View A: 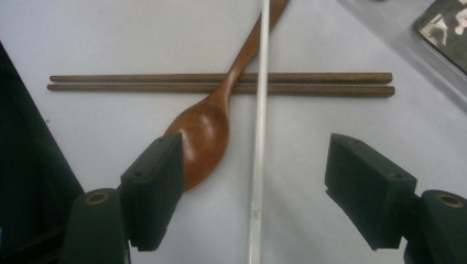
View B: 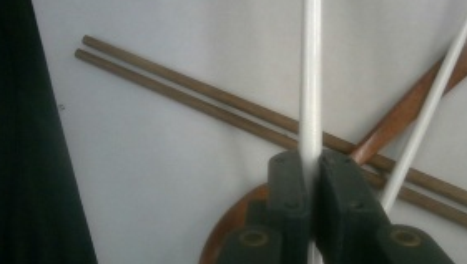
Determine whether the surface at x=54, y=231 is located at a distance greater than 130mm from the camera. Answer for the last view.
yes
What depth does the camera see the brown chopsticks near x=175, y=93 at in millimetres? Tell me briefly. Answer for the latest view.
Looks like 175mm.
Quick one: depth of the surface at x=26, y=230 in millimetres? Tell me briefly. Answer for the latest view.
207mm from the camera.
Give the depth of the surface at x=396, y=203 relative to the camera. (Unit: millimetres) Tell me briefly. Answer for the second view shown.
Estimated at 167mm.
